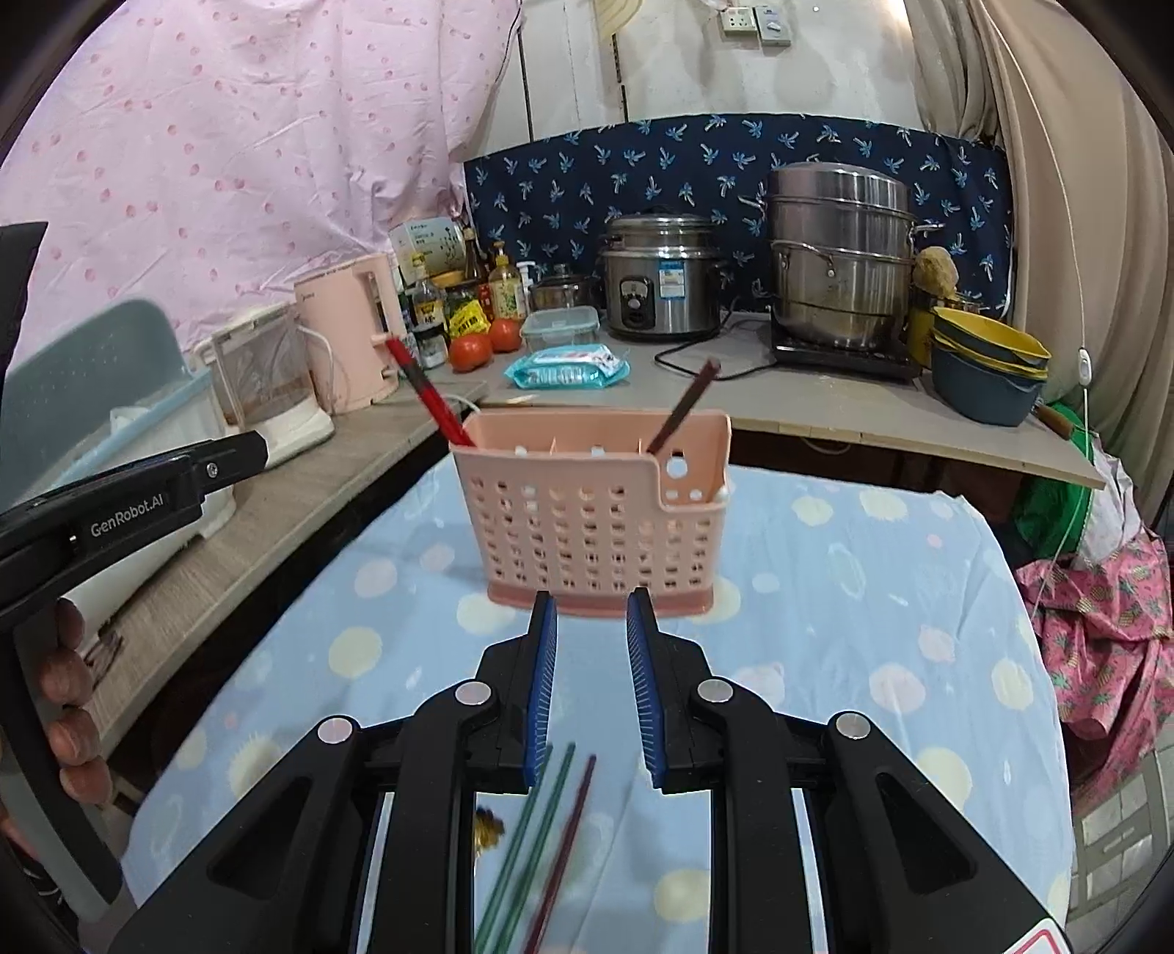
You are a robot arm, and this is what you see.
Q1. Tap the dark red chopstick at (450, 425) on its side nearest the dark brown chopstick at (711, 369). Does it scoot left or right as the camera sees it?
A1. left

Q2. In which direction, leftward or rightward from the camera, would a sideways sweep of the dark red chopstick at (450, 425) bring it into contact with the dark brown chopstick at (711, 369)?
A2. rightward

